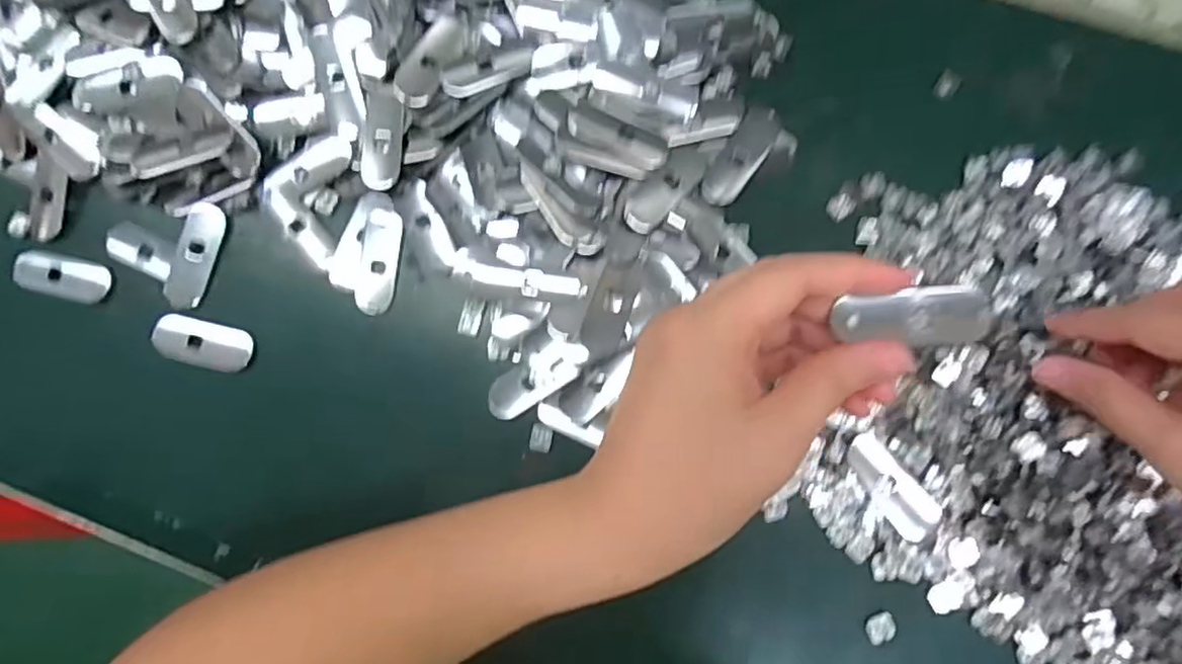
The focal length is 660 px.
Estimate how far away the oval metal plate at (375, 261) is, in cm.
32.8
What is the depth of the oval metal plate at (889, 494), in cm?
29.8
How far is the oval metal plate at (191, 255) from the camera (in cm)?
33.3
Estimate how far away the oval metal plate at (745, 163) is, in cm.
32.3
